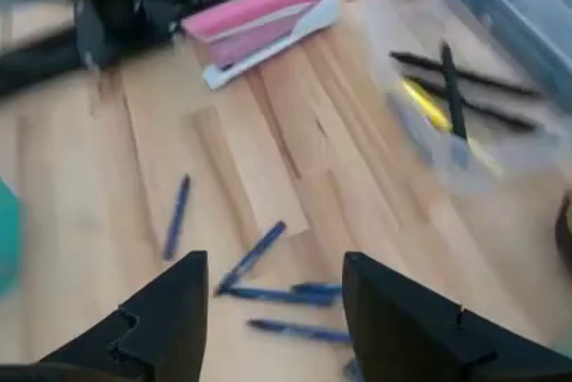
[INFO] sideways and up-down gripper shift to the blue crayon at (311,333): 4.6 centimeters to the right / 17.0 centimeters down.
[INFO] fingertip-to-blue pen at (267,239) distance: 28.9 centimeters.
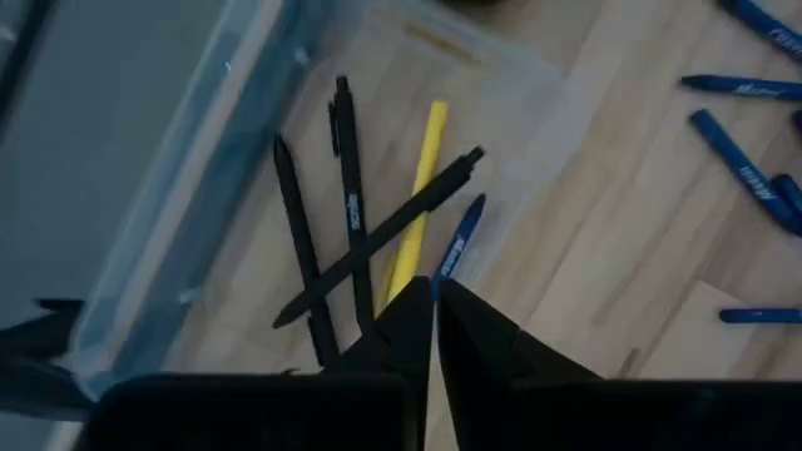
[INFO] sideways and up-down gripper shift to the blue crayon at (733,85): 16.2 centimeters to the right / 5.4 centimeters up.
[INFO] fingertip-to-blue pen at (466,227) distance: 11.4 centimeters.
